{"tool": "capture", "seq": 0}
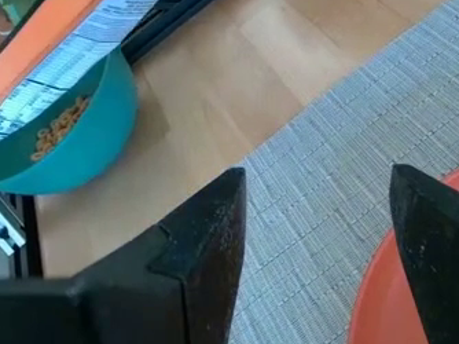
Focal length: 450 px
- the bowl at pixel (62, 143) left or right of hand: Left.
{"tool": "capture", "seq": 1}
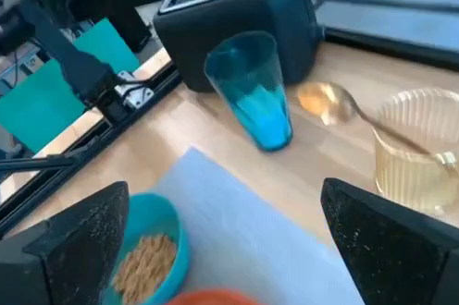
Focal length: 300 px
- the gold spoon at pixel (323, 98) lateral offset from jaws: 4.0 in right.
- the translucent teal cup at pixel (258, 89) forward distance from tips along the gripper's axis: 10.3 in.
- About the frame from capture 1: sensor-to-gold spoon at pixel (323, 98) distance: 10.5 in.
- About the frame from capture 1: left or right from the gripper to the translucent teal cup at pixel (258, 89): Right.
